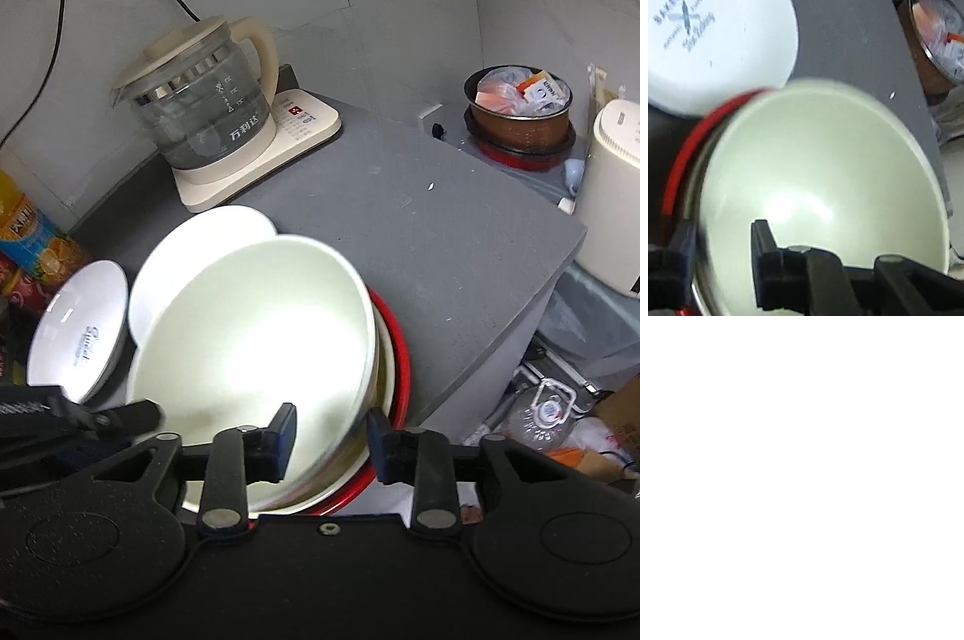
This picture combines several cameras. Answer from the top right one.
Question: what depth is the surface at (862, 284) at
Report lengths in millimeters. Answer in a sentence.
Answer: From the viewpoint of this photo, the surface at (862, 284) is 101 millimeters away.

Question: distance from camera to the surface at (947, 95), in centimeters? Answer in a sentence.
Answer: The range from the camera to the surface at (947, 95) is 93.8 centimeters.

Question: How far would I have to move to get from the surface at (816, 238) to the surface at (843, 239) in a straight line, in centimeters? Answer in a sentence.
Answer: Measured in 3D, the distance from the surface at (816, 238) to the surface at (843, 239) is 1.6 centimeters.

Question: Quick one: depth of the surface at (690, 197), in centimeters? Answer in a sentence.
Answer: The surface at (690, 197) is at a depth of 16.9 centimeters.

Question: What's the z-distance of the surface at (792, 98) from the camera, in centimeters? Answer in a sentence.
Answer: The depth of the surface at (792, 98) is 20.0 centimeters.

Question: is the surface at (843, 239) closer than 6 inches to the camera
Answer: No

